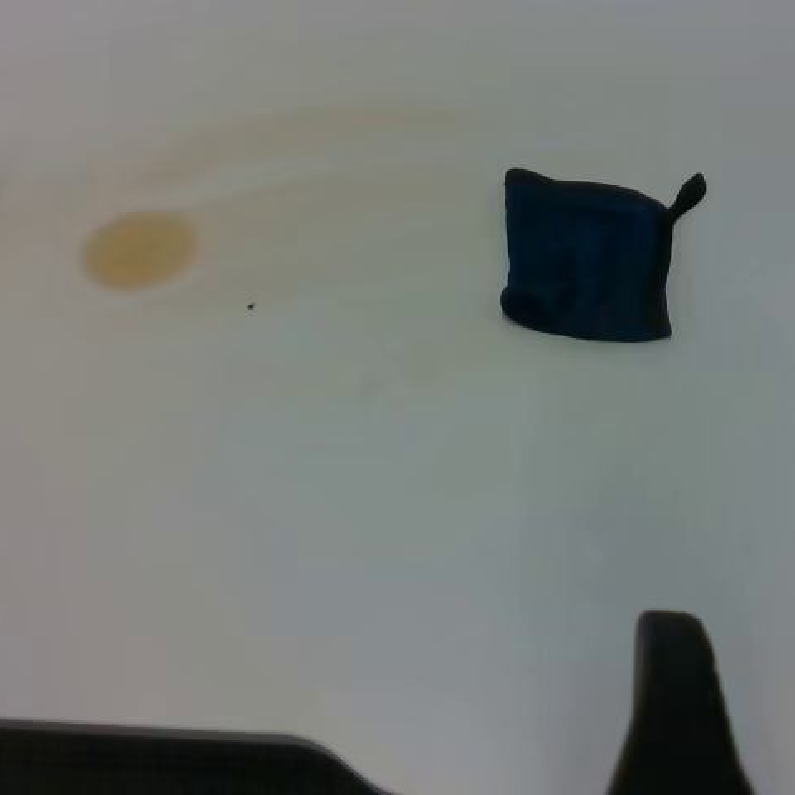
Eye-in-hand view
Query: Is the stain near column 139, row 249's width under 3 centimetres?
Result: No.
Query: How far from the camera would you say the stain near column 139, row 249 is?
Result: Roughly 61.6 centimetres.
